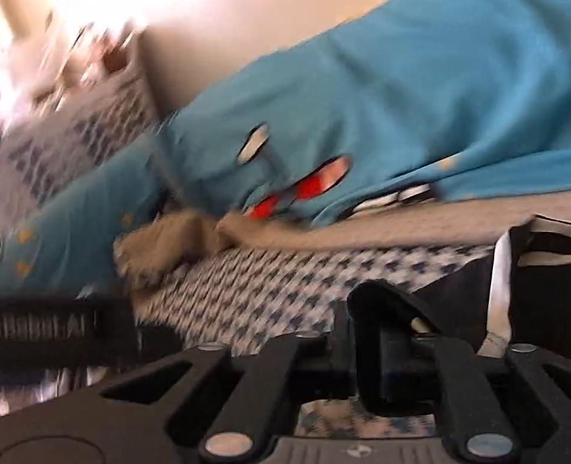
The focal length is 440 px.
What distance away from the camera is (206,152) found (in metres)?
0.537

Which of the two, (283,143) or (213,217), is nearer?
(283,143)

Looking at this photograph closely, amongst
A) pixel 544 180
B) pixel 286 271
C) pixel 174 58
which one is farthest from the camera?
pixel 174 58

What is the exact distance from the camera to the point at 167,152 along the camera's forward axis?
0.574m

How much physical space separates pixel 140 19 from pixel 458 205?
619mm

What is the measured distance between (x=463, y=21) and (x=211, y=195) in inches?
15.23

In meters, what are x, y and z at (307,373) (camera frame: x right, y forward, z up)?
(0.004, 0.090, -0.029)

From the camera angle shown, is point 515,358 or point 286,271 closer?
point 515,358

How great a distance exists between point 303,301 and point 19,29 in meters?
1.331

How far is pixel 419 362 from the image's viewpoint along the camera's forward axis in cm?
8.8

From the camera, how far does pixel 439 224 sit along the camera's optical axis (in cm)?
30.0

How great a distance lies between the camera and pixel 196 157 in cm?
55.6

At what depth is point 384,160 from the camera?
1.131ft

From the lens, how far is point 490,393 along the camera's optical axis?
68 mm

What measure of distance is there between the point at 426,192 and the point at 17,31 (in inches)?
55.45

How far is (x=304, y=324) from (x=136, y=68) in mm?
554

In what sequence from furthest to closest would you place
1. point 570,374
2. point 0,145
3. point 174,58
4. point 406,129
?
point 174,58, point 0,145, point 406,129, point 570,374

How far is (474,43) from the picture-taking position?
10.14 inches

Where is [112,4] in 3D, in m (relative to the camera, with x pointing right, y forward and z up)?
(-0.333, 0.695, 0.404)

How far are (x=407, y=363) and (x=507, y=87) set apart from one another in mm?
234

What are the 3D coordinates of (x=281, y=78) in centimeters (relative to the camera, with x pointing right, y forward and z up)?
(-0.6, 40.8, 14.5)

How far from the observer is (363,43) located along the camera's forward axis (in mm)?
326

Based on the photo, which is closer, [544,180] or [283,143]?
[544,180]
